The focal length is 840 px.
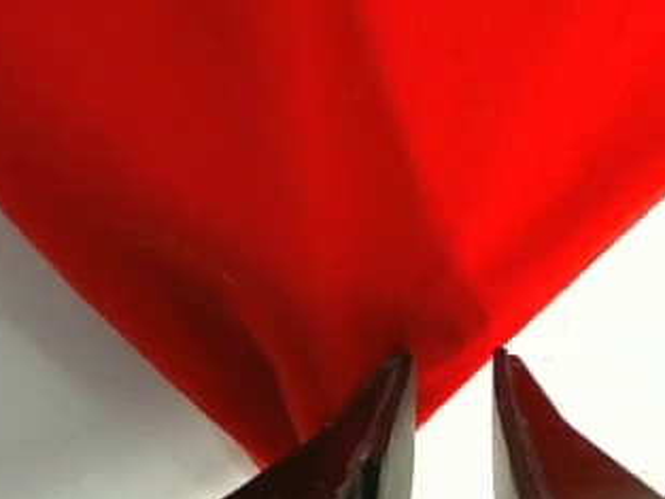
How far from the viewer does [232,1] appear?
0.356 ft

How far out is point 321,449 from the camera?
0.335ft

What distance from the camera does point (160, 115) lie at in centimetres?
10.8

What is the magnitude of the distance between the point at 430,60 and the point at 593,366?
0.108 m

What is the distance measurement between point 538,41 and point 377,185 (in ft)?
0.132

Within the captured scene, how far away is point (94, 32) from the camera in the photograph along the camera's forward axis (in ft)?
0.330

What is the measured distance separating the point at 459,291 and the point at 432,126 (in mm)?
32

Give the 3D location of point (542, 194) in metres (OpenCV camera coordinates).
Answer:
(0.041, -0.011, 0.158)

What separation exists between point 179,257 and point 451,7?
57mm

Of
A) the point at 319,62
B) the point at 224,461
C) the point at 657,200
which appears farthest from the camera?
the point at 657,200

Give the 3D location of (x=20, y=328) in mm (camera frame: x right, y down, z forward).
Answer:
(-39, 10, 112)

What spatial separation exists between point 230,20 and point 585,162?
0.277ft

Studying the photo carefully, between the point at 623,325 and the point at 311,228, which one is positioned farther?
the point at 623,325

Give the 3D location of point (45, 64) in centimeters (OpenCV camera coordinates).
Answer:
(-3.2, -2.1, 9.9)

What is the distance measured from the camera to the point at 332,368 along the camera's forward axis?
0.452 feet

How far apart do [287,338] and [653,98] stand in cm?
9.7

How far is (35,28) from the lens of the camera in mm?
97

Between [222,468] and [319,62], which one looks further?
[222,468]

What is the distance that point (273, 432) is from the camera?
13.8cm

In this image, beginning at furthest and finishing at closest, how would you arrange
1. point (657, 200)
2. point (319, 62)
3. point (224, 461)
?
point (657, 200) > point (224, 461) > point (319, 62)

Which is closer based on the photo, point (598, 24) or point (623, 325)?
point (598, 24)

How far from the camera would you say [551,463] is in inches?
3.73

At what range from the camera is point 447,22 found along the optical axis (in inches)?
5.15
